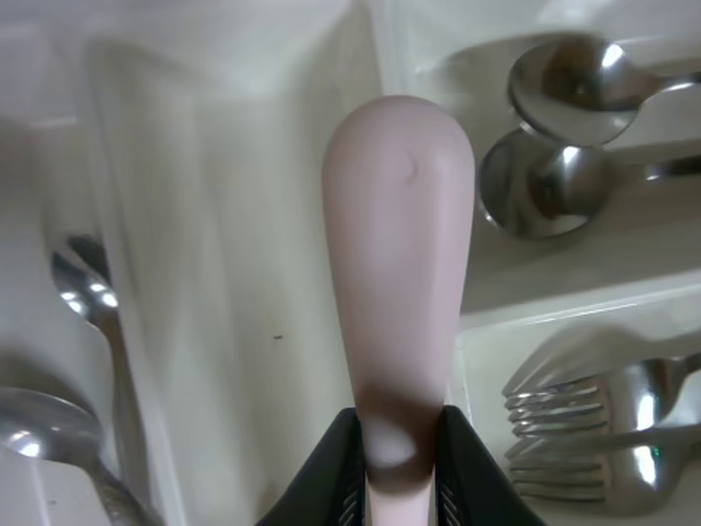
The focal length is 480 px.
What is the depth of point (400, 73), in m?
0.140
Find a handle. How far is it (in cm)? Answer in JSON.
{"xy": [397, 170], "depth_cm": 6.4}
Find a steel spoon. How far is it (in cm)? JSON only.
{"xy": [544, 177], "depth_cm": 16.5}
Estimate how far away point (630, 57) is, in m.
0.182
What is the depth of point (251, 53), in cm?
15.3
